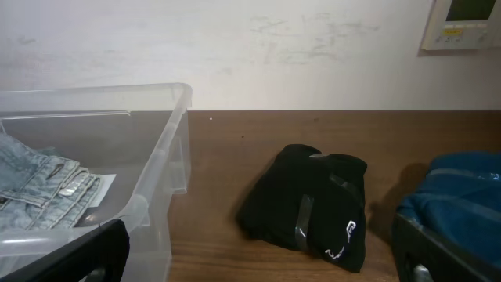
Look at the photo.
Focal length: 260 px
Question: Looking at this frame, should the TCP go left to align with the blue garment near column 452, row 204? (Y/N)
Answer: N.

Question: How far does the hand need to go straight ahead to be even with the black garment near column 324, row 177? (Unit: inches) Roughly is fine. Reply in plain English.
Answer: Measured along the approach axis, the fingertips are short of the black garment near column 324, row 177 by 7 inches.

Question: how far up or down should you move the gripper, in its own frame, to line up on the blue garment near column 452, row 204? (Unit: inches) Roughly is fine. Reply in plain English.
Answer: The up/down move of the end effector in its own frame that lines it up with the blue garment near column 452, row 204 is 4 inches down.

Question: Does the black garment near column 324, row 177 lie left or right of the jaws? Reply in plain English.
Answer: With the gripper as reference, the black garment near column 324, row 177 sits to the right.

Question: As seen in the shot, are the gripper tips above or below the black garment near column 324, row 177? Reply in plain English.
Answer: The gripper tips appear below the black garment near column 324, row 177 in the shot.

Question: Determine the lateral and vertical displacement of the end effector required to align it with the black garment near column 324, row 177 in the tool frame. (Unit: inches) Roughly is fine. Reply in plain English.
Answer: In gripper coordinates, pointing the fingers straight at the black garment near column 324, row 177 calls for a shift of 4 inches to the right and 4 inches down.

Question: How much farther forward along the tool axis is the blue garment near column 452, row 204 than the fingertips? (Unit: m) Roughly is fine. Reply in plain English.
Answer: The gripper's remaining advance to be level with the blue garment near column 452, row 204 is 0.14 metres.

